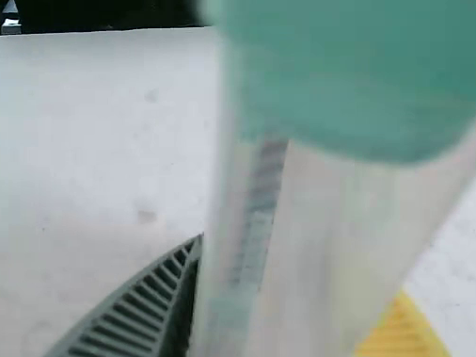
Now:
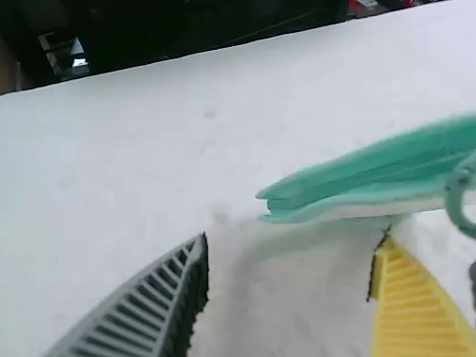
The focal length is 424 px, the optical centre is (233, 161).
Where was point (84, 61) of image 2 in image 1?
[16, 22]
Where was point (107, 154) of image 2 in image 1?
[24, 124]
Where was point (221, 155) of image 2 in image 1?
[160, 143]
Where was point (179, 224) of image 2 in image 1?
[99, 216]
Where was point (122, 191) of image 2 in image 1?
[36, 170]
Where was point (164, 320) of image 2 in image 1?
on the gripper
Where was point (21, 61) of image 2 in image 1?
out of view
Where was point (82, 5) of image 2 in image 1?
out of view
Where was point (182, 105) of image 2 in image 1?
[122, 82]
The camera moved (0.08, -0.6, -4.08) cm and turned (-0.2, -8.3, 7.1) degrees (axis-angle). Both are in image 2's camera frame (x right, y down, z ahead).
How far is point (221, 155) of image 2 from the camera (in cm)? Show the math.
Same point in image 1: (160, 143)
Lens distortion: small
Corrected for the turn = (160, 143) rotated by (0.2, 8.3, -7.1) degrees = (220, 147)
Shift in y = 147 - 155 = -8 px, too small to triangulate
Depth: about 37.8 cm
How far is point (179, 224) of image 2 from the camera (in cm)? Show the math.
Same point in image 1: (99, 216)
Lens distortion: small
Corrected for the turn = (99, 216) rotated by (0.2, 8.3, -7.1) degrees = (171, 225)
Shift in x = 171 - 179 = -8 px, too small to triangulate
Depth: about 32.8 cm
